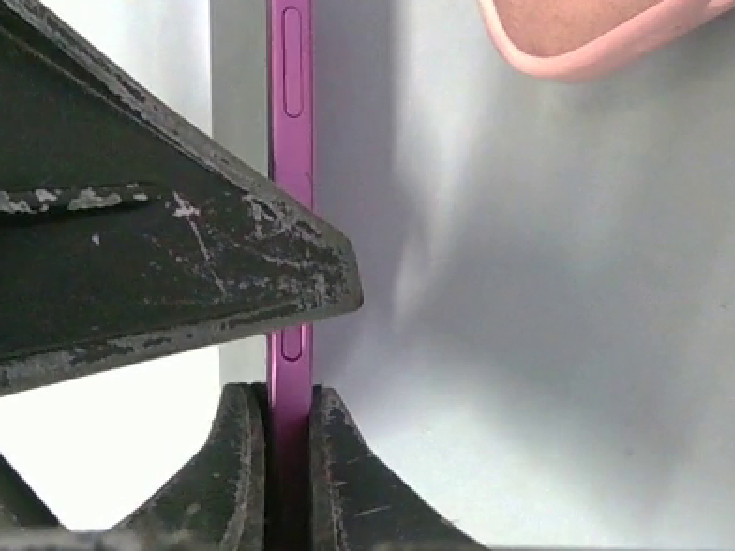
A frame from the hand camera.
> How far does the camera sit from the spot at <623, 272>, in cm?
Roughly 13 cm from the viewpoint.
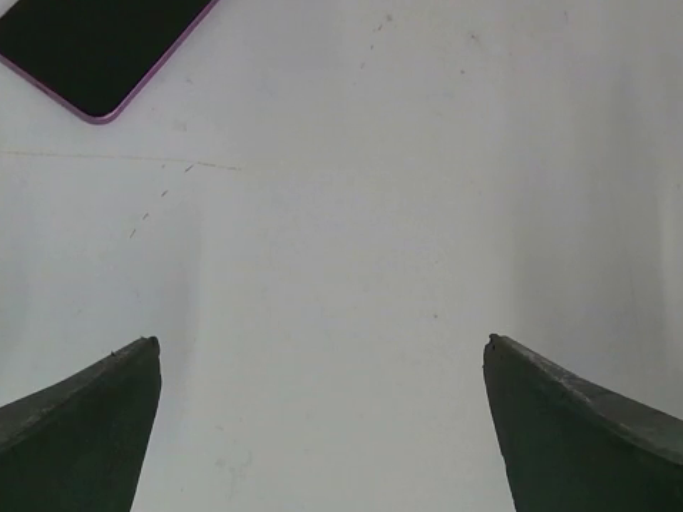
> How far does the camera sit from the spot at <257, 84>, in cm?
Roughly 32 cm from the viewpoint.
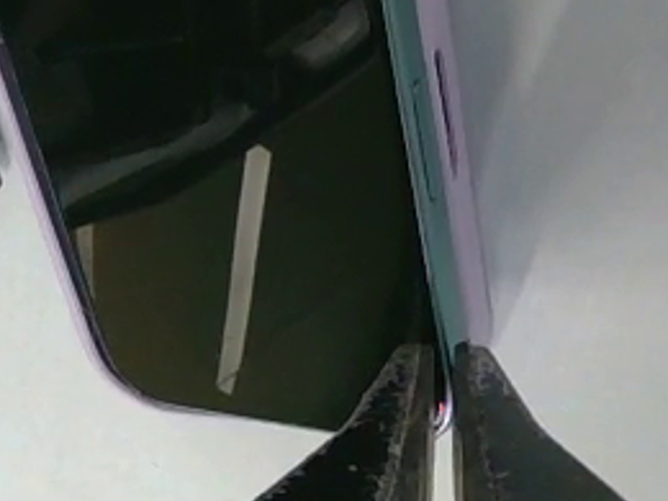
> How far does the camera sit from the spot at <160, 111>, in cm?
Roughly 16 cm from the viewpoint.
